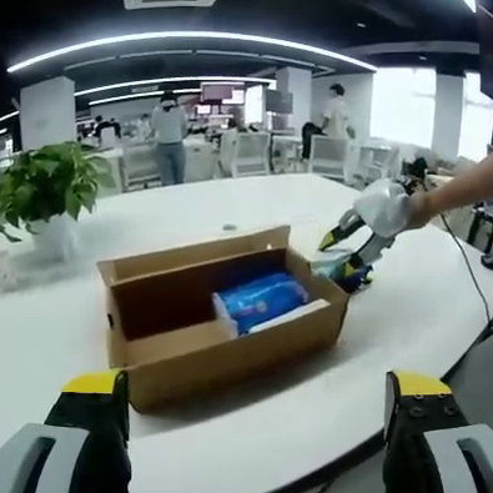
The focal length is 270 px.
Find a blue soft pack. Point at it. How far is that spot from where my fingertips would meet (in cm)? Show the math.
Where the fingertips would meet: pixel (247, 367), depth ≈ 12.4 cm
Blue soft pack: pixel (261, 293), depth ≈ 36.9 cm
Forward = object depth - fingertip depth = 36.9 - 12.4 = 24.5 cm
Right of the fingertips ≈ 1.5 cm
Down from the fingertips ≈ -1.0 cm
Straight-line distance = √(forward² + right² + down²) = √(24.5² + 1.5² + (-1.0)²) = 24.6 cm
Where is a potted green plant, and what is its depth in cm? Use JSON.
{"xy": [43, 191], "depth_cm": 44.2}
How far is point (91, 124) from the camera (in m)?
4.994
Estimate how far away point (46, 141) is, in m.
3.647
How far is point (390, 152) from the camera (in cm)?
363.3
